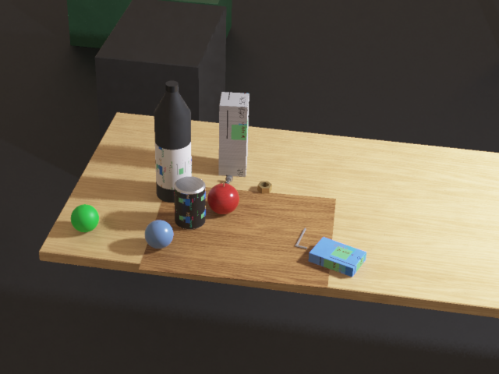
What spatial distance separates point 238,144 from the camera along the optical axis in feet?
8.534

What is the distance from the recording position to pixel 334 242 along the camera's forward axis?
2.384 m

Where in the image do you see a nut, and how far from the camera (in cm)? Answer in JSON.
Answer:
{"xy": [264, 187], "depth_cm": 258.5}

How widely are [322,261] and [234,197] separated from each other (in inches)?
11.18

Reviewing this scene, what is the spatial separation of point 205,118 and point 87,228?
68.69 inches

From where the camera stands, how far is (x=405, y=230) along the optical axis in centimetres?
247.8

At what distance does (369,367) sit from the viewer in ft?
11.128

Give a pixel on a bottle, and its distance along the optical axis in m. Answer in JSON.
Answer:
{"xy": [171, 142], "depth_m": 2.449}

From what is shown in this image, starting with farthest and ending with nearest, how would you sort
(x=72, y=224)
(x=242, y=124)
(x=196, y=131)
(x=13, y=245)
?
(x=13, y=245) > (x=196, y=131) > (x=242, y=124) > (x=72, y=224)

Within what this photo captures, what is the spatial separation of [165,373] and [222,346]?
22.7cm

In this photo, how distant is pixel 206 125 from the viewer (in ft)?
9.421

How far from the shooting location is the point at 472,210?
8.378 ft

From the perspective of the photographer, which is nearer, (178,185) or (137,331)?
(178,185)

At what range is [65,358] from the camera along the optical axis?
11.119ft

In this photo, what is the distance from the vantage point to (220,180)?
8.659ft

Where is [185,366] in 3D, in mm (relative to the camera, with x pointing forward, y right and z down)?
(3373, -209, 591)

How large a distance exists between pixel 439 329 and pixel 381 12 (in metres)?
2.671

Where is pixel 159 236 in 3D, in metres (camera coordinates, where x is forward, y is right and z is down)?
(2.347, -0.206, 0.113)

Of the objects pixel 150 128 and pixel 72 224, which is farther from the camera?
pixel 150 128
